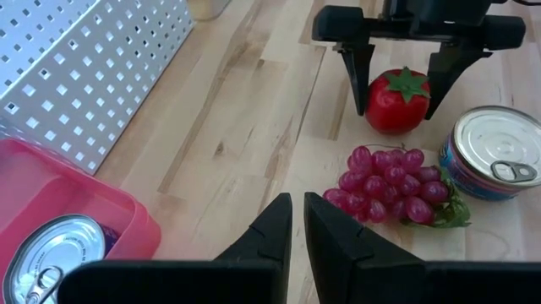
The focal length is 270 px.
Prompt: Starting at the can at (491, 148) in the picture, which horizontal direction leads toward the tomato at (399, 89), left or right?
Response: left

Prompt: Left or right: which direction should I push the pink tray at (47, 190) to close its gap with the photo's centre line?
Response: right

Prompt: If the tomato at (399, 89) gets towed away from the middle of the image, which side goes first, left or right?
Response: right

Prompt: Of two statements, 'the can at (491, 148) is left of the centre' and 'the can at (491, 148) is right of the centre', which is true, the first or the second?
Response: the second

